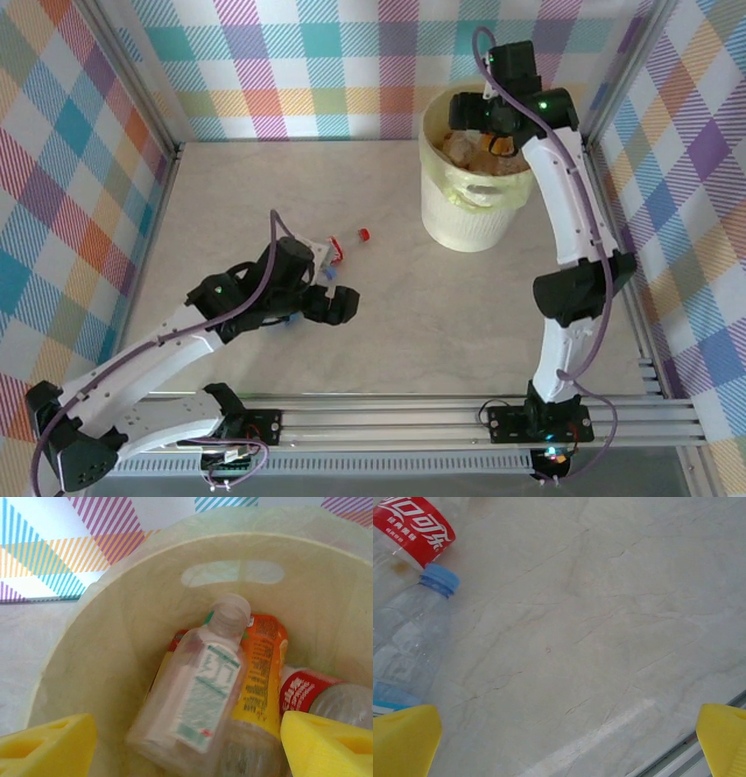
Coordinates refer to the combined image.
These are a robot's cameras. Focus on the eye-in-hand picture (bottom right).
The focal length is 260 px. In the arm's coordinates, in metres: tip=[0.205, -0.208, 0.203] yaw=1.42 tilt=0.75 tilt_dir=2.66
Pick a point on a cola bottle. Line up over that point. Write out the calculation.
Cola bottle: pixel (414, 522)
Going straight down, the gripper lands at: (516, 697)
Offset right in the picture ≈ -0.098 m
Offset up in the picture ≈ 0.144 m
Picture right, in the arm's axes = (cos(yaw), sin(yaw)) = (cos(1.42), sin(1.42)) = (0.150, 0.989)
Picture up, in the arm's axes = (-sin(yaw), cos(yaw)) = (-0.989, 0.150)
Move = offset right * picture right + offset up * picture up = -0.098 * (0.150, 0.989) + 0.144 * (-0.989, 0.150) = (-0.157, -0.075) m
Goal = tip + move = (0.205, -0.208) + (-0.157, -0.075) = (0.048, -0.283) m
Length of the move = sqrt((-0.157)^2 + (-0.075)^2) = 0.174 m
Lined up to begin with (within 0.02 m)? 0.174 >= 0.02, so no
